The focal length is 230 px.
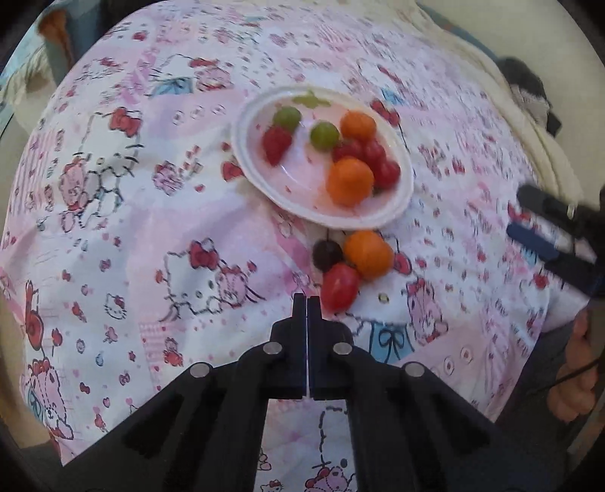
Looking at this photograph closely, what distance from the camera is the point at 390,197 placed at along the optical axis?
0.224m

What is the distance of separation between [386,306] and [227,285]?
0.123 meters

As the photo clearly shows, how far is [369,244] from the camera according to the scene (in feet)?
0.560

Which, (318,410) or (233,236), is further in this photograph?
(233,236)

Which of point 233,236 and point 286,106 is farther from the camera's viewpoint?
point 286,106

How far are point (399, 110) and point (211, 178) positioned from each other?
0.285 metres

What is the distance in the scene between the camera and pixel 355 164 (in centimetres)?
19.5

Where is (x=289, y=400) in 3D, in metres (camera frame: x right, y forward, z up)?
(-0.009, 0.119, -0.097)

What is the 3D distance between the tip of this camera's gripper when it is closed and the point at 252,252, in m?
0.063

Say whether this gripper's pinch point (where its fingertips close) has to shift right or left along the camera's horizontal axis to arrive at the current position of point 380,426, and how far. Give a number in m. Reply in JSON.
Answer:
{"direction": "right", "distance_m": 0.020}

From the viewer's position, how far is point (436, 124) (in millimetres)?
301

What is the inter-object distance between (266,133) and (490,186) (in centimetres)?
35.8

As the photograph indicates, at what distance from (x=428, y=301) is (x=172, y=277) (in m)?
0.213

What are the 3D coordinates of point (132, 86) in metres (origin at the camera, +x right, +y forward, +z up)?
(-0.202, 0.170, 0.184)

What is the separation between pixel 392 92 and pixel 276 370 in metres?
0.407

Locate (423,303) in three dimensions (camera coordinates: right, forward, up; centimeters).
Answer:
(10.8, 18.7, -5.5)

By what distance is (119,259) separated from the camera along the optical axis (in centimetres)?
12.7

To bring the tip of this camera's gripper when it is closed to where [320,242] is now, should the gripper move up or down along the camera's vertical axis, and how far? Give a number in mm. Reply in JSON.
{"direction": "up", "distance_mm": 35}

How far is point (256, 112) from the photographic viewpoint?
0.699ft

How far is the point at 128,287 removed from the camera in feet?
0.418

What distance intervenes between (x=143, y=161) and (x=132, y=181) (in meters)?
0.022

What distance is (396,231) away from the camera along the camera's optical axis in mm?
223

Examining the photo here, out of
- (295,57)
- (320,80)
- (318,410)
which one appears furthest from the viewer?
(295,57)

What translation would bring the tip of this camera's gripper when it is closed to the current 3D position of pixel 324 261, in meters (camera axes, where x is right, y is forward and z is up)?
(0.016, 0.048, 0.021)

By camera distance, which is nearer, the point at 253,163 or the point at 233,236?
the point at 233,236

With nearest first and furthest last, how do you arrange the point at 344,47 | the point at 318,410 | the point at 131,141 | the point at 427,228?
the point at 318,410
the point at 131,141
the point at 427,228
the point at 344,47

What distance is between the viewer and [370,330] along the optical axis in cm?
15.8
